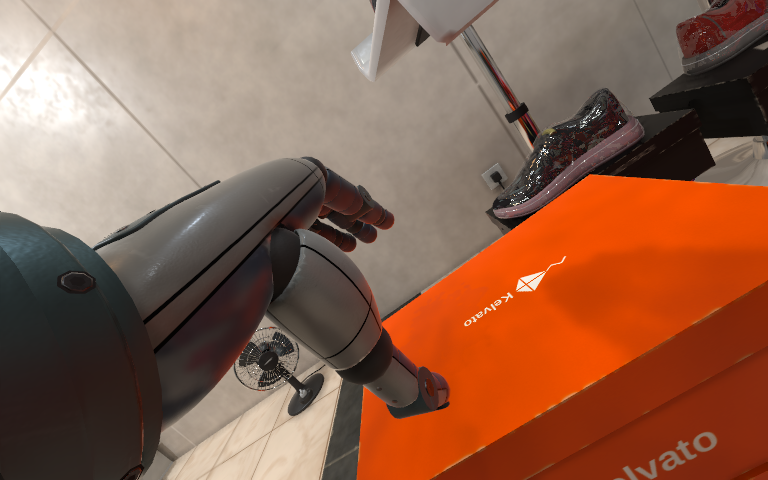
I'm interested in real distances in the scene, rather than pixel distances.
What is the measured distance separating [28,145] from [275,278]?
199.6 cm

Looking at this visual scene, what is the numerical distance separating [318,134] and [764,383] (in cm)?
130.5

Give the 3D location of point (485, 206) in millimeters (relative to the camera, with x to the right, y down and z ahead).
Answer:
(455, -150, 1322)

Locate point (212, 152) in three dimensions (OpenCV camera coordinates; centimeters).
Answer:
(-74.5, -38.0, 128.2)

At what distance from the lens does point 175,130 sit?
1.259 m

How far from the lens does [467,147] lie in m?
1.252

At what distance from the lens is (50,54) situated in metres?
1.186

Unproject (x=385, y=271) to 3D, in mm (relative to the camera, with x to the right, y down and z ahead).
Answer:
(7, 152, 1423)

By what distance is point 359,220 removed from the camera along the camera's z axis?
18.1 cm

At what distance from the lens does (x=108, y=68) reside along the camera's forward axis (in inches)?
47.10

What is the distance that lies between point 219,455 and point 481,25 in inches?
88.92

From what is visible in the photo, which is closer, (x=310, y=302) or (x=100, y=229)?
(x=310, y=302)

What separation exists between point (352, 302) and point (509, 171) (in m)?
1.347

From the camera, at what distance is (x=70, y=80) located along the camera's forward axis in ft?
3.977

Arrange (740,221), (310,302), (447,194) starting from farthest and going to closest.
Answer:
(447,194), (740,221), (310,302)

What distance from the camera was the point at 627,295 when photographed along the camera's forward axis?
176 millimetres

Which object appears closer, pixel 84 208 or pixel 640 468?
pixel 640 468

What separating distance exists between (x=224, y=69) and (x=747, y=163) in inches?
65.52

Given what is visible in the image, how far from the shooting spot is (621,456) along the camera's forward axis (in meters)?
0.166

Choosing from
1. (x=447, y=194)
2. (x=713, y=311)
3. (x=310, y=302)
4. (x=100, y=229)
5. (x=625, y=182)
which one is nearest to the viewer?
(x=310, y=302)

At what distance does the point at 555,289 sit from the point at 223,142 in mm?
1407

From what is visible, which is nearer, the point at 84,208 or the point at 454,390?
the point at 454,390

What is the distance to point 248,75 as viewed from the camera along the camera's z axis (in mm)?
1192
